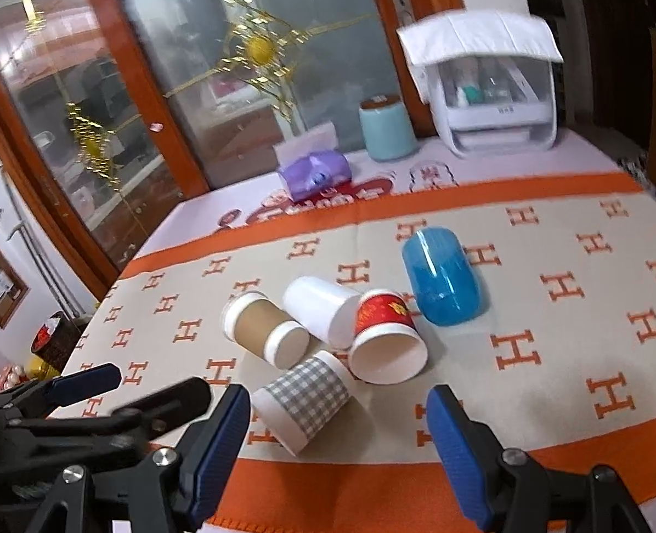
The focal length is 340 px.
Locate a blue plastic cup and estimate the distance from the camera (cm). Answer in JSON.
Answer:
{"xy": [441, 278], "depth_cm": 32.2}

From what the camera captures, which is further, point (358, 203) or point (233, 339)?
point (358, 203)

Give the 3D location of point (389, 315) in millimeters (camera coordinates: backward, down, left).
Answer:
(-298, 44, -55)

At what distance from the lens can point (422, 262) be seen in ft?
1.146

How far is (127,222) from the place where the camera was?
124.8 cm

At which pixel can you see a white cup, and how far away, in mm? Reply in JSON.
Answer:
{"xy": [321, 303], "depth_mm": 349}

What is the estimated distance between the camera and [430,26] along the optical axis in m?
0.473

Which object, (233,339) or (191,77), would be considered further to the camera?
(191,77)

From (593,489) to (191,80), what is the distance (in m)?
0.985

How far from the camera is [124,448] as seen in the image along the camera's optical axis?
0.084 m

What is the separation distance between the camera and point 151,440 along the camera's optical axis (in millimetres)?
103

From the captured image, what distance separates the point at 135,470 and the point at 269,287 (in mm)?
425

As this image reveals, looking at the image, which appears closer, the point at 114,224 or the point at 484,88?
the point at 484,88

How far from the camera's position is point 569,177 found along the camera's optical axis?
1.558 ft

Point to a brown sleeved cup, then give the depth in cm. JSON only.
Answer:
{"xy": [263, 329], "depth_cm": 34.6}

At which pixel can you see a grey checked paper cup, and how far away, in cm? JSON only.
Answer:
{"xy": [304, 403], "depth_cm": 26.1}

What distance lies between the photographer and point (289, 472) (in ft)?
0.874

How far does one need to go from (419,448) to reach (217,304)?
1.199 ft

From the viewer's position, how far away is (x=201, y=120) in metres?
0.821

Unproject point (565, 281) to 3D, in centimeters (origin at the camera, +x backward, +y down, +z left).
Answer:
(-32.5, 1.1, -28.0)

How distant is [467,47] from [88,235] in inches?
56.71
